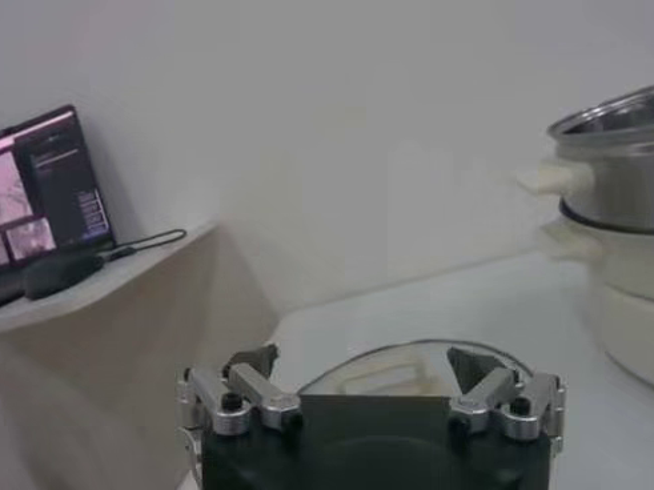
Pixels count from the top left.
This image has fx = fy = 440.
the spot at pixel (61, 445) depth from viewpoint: 102.8 cm
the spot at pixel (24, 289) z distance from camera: 53.3 cm
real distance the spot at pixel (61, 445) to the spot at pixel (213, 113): 85.3 cm
